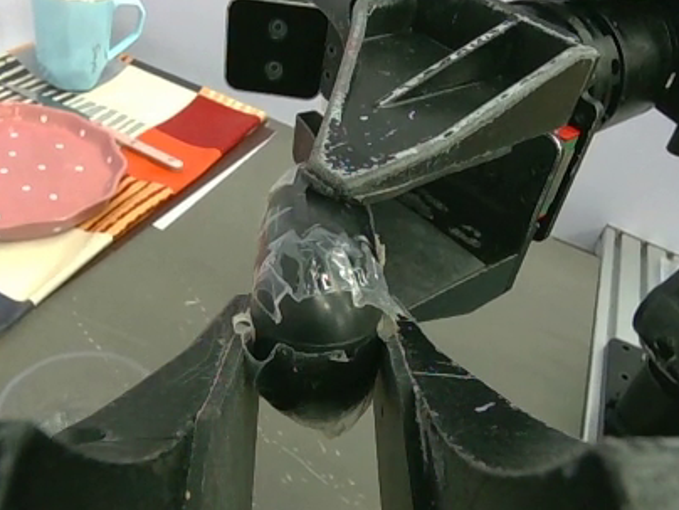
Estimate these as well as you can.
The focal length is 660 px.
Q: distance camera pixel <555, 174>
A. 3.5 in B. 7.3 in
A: B. 7.3 in
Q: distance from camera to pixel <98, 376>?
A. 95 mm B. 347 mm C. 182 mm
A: B. 347 mm
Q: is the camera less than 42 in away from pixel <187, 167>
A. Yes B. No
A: A. Yes
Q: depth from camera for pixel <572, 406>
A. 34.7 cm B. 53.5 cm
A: B. 53.5 cm
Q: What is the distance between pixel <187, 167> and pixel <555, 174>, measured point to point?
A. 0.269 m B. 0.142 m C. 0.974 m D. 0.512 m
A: D. 0.512 m
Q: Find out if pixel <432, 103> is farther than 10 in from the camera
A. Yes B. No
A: B. No
